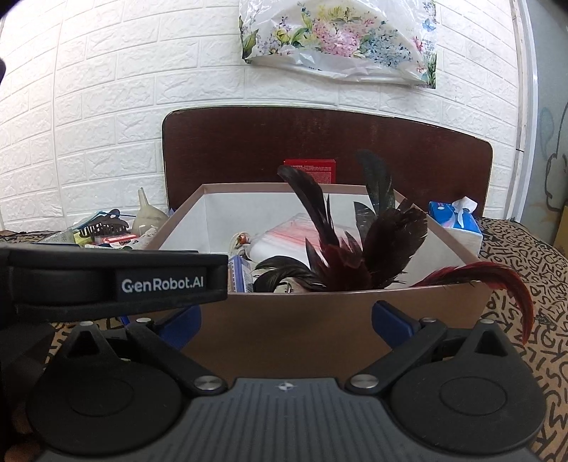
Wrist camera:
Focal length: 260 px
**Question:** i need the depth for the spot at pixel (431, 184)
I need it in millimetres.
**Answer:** I'd estimate 491 millimetres.

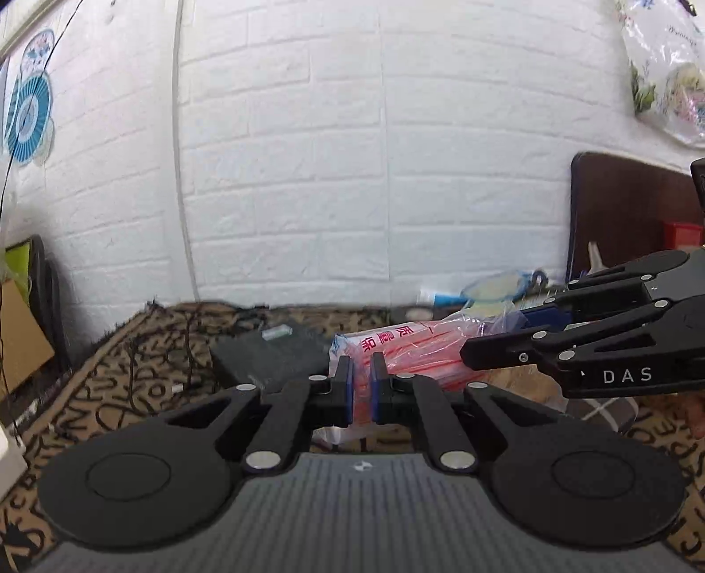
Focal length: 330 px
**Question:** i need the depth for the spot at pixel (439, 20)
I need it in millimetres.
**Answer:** I'd estimate 342 millimetres.

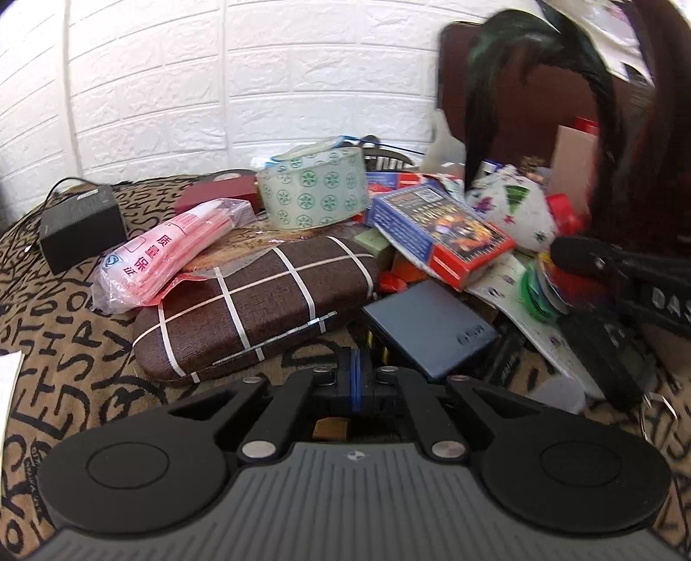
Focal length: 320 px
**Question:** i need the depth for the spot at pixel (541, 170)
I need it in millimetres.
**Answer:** I'd estimate 391 millimetres.

